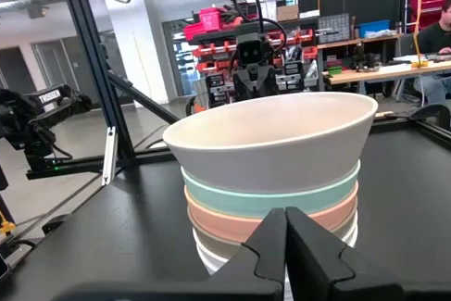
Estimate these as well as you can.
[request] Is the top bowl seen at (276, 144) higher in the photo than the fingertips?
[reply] Yes.
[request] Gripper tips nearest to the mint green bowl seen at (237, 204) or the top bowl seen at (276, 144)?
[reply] Looking at the mint green bowl seen at (237, 204) and the top bowl seen at (276, 144), the one closer to the robot's fingers is the top bowl.
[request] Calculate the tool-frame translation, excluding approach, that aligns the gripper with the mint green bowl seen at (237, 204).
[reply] The alignment correction needed for the mint green bowl seen at (237, 204) in the gripper's own frame is 2.2 cm left and 4.0 cm down.
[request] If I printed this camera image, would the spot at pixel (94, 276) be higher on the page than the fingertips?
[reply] No.
